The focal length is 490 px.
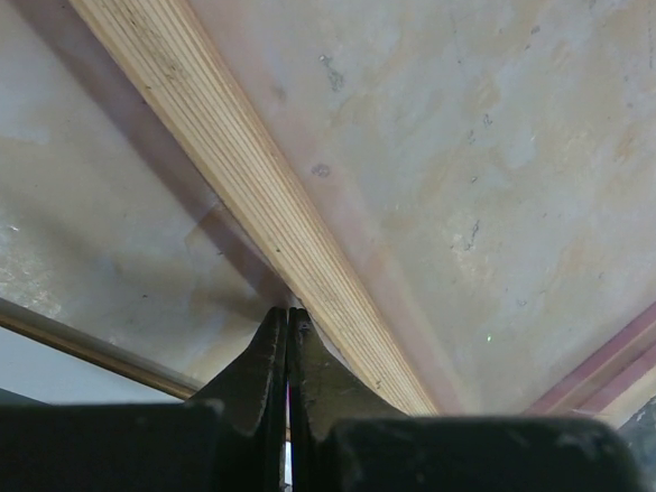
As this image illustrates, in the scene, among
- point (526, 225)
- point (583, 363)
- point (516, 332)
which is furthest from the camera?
point (583, 363)

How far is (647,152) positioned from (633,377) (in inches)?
4.61

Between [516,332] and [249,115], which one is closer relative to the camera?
[249,115]

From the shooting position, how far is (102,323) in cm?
12.4

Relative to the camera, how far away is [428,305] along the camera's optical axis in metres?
0.182

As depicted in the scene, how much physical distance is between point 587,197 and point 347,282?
11.4 cm

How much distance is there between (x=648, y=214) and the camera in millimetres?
223

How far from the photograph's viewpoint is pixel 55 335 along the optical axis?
11.9 cm

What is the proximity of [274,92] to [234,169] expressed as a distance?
0.94 inches

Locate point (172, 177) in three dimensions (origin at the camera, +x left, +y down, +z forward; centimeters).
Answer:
(3.8, -1.7, 11.6)

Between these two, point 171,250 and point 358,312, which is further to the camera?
point 358,312

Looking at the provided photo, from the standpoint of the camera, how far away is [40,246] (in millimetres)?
108

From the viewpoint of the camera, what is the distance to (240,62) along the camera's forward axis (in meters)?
0.113

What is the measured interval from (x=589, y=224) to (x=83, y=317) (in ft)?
0.629

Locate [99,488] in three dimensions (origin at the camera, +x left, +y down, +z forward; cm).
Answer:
(1.4, 1.5, 2.9)

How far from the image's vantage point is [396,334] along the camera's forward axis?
7.10 inches

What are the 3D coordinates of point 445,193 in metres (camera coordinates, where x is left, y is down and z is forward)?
(-0.038, -0.017, 0.161)

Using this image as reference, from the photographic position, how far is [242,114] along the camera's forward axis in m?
0.107

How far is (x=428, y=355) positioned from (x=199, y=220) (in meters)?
0.114

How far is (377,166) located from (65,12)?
0.087 meters

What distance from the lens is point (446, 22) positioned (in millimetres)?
134

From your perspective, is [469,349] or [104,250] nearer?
[104,250]

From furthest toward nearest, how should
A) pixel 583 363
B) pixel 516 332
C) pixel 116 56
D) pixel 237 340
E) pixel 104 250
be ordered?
1. pixel 583 363
2. pixel 516 332
3. pixel 237 340
4. pixel 104 250
5. pixel 116 56
